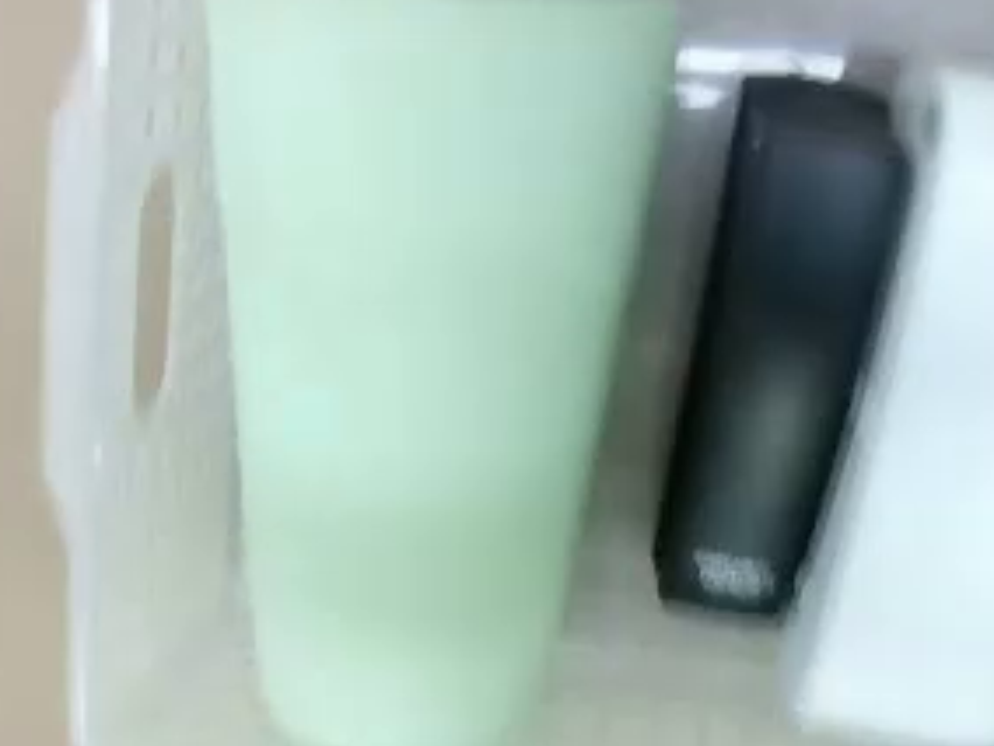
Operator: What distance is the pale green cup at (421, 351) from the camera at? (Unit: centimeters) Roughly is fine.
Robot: 20 cm
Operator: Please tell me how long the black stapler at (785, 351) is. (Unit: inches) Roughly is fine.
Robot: 4 in
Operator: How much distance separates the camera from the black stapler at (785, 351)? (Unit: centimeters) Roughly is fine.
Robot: 23 cm
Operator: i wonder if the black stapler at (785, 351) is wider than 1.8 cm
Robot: yes
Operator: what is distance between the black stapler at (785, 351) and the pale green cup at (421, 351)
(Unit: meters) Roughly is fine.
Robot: 0.07 m
